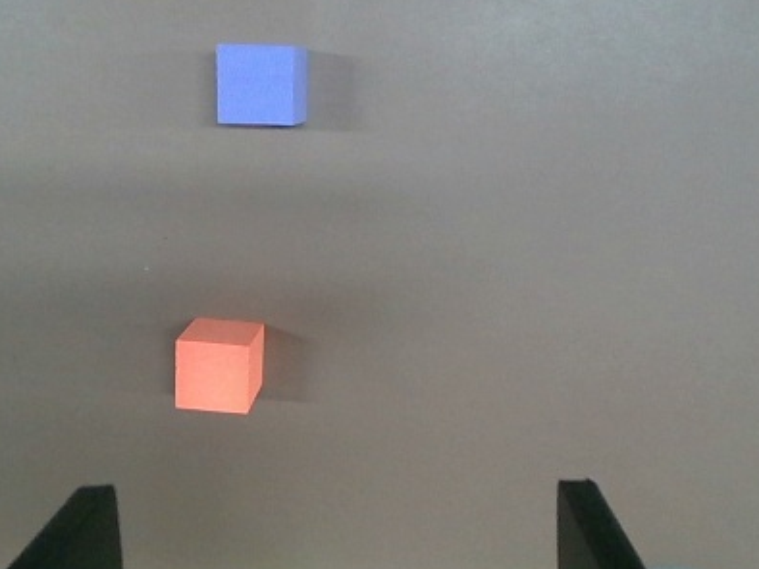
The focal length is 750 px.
what sideways move puts the gripper in line with the blue block at pixel column 261, row 80? Reply in plain English.
8.1 cm left.
Which way in the onboard image, up or down, gets the tool pointing at the blue block at pixel column 261, row 80? Reply in plain English.
Camera frame says up.
gripper pushed 20 cm where it points... still short of the blue block at pixel column 261, row 80? Yes or no?
yes
